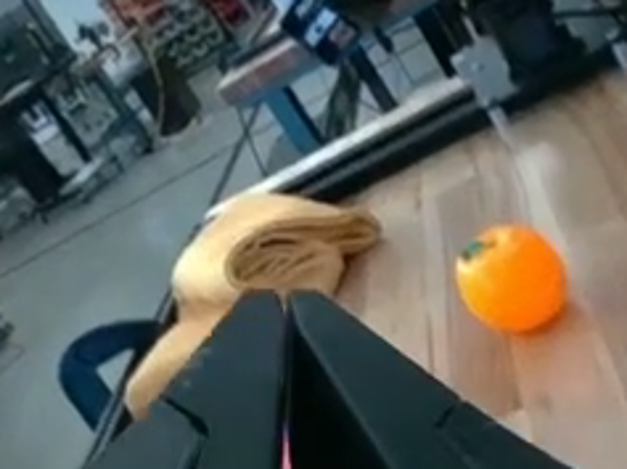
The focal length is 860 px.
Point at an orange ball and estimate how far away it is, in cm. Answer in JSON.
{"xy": [509, 268], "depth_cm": 42.3}
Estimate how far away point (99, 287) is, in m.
4.308
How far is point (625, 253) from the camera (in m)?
0.446
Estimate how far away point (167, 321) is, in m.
0.702
